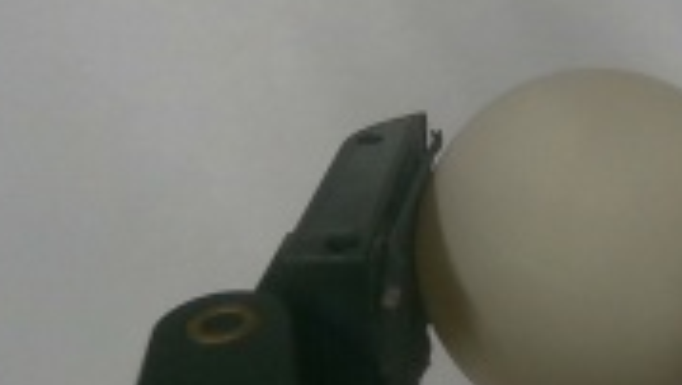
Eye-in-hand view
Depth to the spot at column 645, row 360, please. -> It's 7.9 centimeters away.
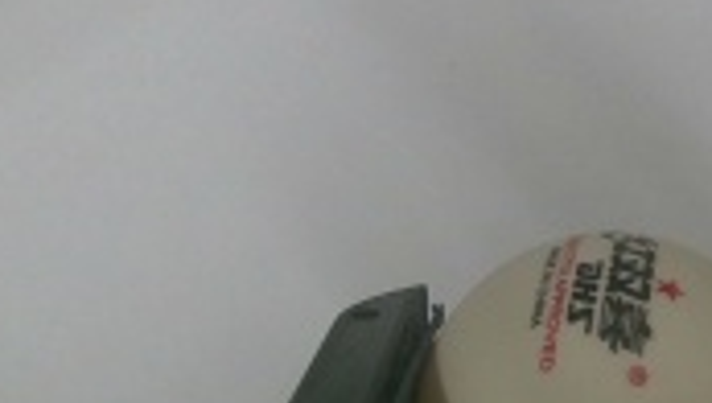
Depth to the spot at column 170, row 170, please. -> It's 22.3 centimeters away.
